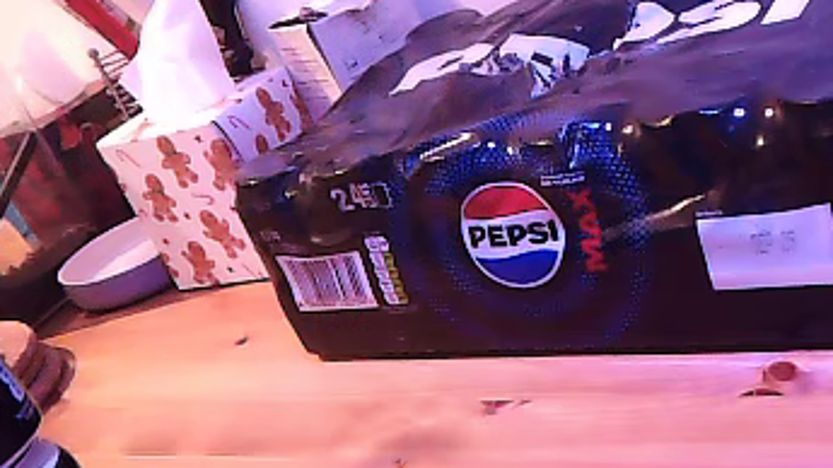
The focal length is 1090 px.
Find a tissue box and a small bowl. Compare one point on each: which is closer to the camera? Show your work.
Tissue box: pixel (177, 170), depth ~ 76.7 cm
Small bowl: pixel (119, 271), depth ~ 87.6 cm
Compare the depths: 76.7 < 87.6
Closer: tissue box
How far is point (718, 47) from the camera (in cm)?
52.2
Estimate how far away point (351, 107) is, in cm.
66.2
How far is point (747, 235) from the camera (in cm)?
48.1
